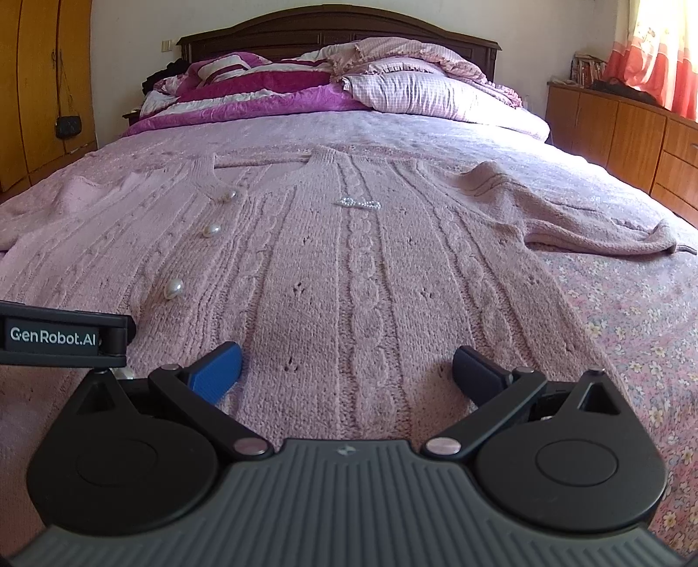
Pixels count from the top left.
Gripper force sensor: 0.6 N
What distance is the point at (285, 66) from the camera at? No need to be exact. Write numbers in words.
Answer: one hundred fifty-two centimetres
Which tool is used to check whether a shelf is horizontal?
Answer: A spirit level
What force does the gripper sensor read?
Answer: 0.6 N
Distance from camera: which is greater, the checked pillow at (419, 94) or the small sparkly brooch at (359, 203)?
Answer: the checked pillow
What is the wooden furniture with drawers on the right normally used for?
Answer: Storing clothes and other belongings
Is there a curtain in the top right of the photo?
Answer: Yes, there is
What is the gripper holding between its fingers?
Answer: The gripper isn't holding anything between its open fingers.
